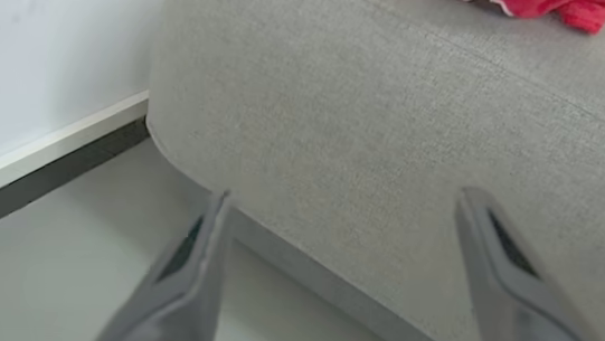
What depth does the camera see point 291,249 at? Roughly 509 mm.
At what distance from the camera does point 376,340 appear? Around 564 mm.
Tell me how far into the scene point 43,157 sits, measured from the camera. The depth is 574 mm.
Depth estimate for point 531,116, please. It's about 350 mm away.
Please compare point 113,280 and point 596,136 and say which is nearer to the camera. The nearer one is point 596,136.
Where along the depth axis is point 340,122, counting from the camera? Estimated at 404 mm.
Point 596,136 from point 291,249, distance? Close to 279 mm.
